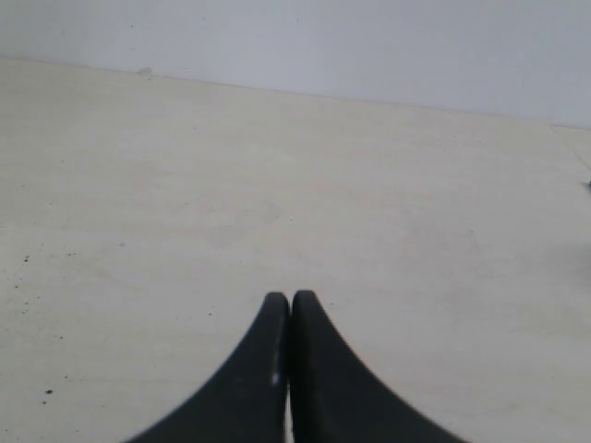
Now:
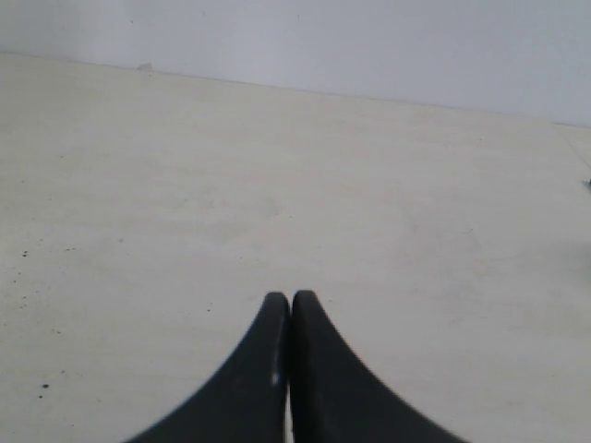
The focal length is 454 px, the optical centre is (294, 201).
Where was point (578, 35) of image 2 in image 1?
[576, 37]
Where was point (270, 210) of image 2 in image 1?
[270, 214]
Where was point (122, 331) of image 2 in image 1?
[124, 336]
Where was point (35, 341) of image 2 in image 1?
[37, 347]
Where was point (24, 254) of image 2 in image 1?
[25, 259]
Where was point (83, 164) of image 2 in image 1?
[84, 169]
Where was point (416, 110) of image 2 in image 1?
[415, 112]
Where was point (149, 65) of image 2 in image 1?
[148, 68]
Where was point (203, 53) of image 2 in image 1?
[203, 56]
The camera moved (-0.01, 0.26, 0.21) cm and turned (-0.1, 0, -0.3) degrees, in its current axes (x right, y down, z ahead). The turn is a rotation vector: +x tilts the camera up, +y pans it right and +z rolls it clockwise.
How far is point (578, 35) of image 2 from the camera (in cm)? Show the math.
Match in image 1: (576, 37)
Lens distortion: small
Without the rotation = (576, 37) rotated by (0.1, 0, 0.3) degrees = (577, 38)
Shift in y = 38 - 35 = 3 px, too small to triangulate
Estimated depth: about 63.0 cm
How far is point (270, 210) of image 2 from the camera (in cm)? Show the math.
Match in image 1: (270, 214)
Lens distortion: small
Without the rotation = (270, 214) rotated by (0.1, 0, 0.3) degrees = (270, 213)
Shift in y = 213 - 210 = 3 px, too small to triangulate
Estimated depth: about 43.9 cm
